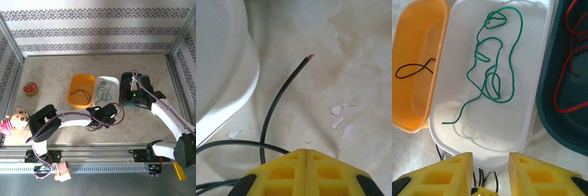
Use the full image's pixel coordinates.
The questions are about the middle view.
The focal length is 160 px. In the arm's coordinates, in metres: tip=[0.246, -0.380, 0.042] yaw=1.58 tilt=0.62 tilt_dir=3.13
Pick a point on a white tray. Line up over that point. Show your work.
White tray: at (214, 81)
Going straight down, the gripper lands at: (305, 151)
Error right in the picture ≈ -0.038 m
Error up in the picture ≈ 0.035 m
Picture right, in the arm's axes = (cos(yaw), sin(yaw)) = (cos(1.58), sin(1.58)) = (-0.009, 1.000)
Picture up, in the arm's axes = (-sin(yaw), cos(yaw)) = (-1.000, -0.009)
Move = error right * picture right + error up * picture up = -0.038 * (-0.009, 1.000) + 0.035 * (-1.000, -0.009) = (-0.035, -0.038) m
Goal = tip + move = (0.246, -0.380) + (-0.035, -0.038) = (0.211, -0.418) m
Distance to move = sqrt((-0.035)^2 + (-0.038)^2) = 0.052 m
Already lined up (within 0.02 m)? 0.052 >= 0.02, so no
